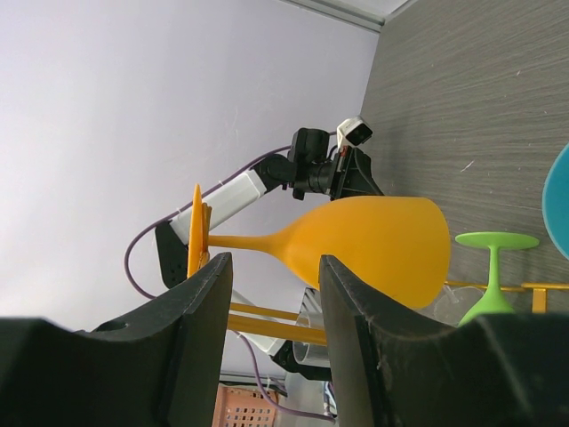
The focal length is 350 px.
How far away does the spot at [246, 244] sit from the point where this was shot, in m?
0.237
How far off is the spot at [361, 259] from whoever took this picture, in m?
0.221
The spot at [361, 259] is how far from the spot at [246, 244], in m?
0.076
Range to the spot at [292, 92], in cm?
88.5
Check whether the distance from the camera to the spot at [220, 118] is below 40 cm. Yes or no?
No.
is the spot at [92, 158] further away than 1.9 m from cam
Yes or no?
No.
